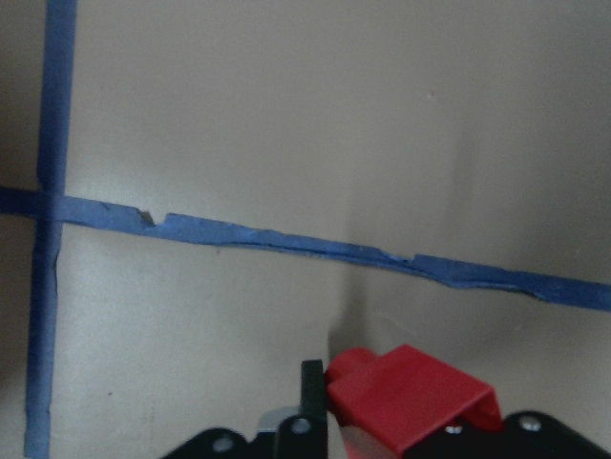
how about the surface at (12,173), is it farther than 7 centimeters from the camera Yes
hey which is further back, the surface at (65,426) or the surface at (44,33) The surface at (65,426)
For this image, determine the depth of the surface at (339,115). 15.1 centimeters
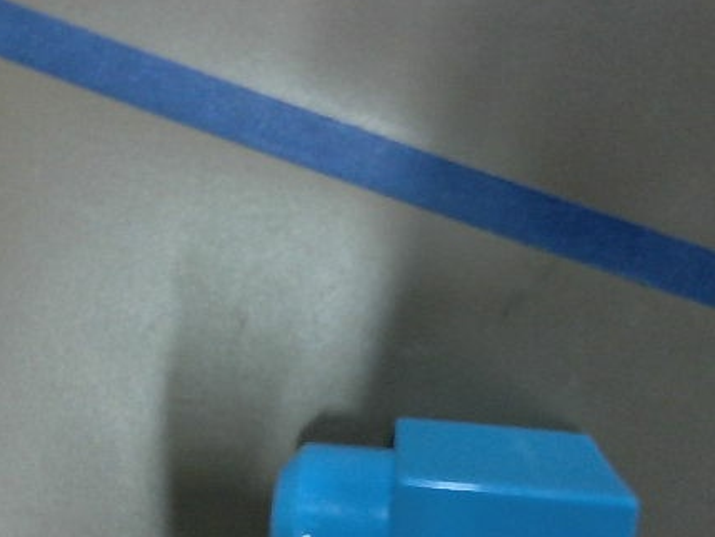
how about the surface at (45,150), is it farther than 29 centimeters from the camera No
For this image, determine the depth of the surface at (144,247). 14.7 centimeters
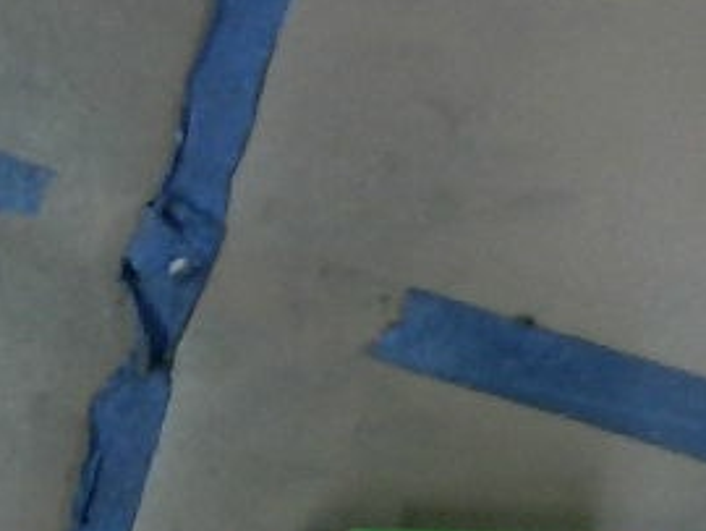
how about the surface at (503,456), is it farther than 20 centimeters from the camera No
For this image, determine the depth of the surface at (317,419). 15.4 centimeters
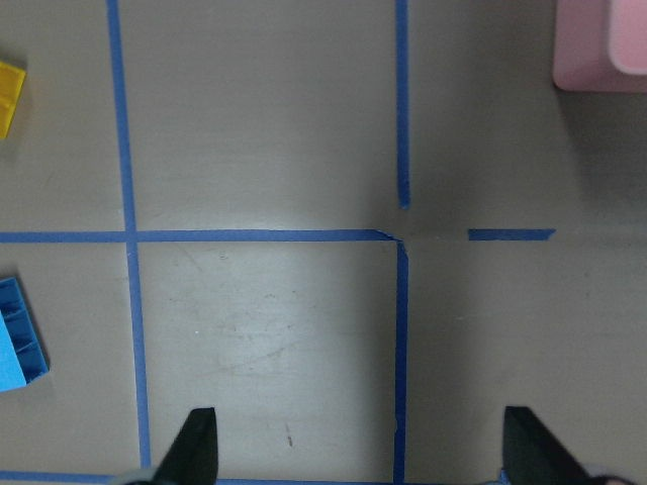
how about the surface at (90,257), is it farther than 20 centimeters from the camera Yes
For this image, determine the depth of the surface at (93,76). 38.0 centimeters
